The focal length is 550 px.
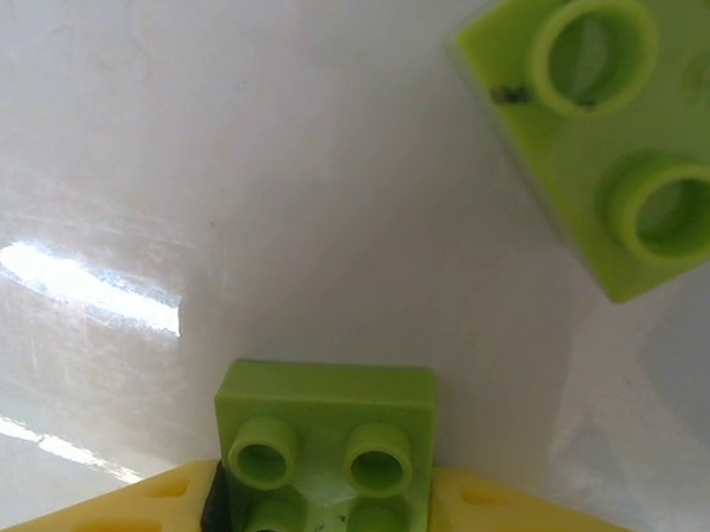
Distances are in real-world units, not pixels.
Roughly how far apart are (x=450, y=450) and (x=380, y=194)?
1.69 inches

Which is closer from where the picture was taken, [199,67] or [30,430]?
[199,67]

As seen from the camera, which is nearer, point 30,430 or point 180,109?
point 180,109

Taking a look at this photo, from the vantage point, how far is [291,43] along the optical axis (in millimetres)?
67

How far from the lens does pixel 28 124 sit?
73mm

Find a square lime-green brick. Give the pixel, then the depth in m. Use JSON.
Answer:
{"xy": [622, 126], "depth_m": 0.059}

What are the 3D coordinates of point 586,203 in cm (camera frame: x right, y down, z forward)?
(2.5, -0.7, 6.2)

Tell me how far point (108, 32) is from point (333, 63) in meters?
0.028

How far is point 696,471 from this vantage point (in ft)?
0.280

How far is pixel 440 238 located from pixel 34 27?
0.192ft

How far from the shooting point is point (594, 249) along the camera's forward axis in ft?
0.210

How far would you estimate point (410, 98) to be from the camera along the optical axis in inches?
2.68

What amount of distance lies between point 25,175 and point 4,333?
1.11 inches

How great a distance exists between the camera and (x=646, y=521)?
90 mm

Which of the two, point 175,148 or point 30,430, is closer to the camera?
point 175,148

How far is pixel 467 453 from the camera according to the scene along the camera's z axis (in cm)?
8.7

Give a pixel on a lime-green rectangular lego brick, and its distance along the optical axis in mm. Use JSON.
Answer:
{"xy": [324, 494], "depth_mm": 80}

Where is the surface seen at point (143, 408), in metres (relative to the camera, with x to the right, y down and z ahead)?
(-0.036, 0.024, 0.089)

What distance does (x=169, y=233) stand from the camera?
0.252 ft
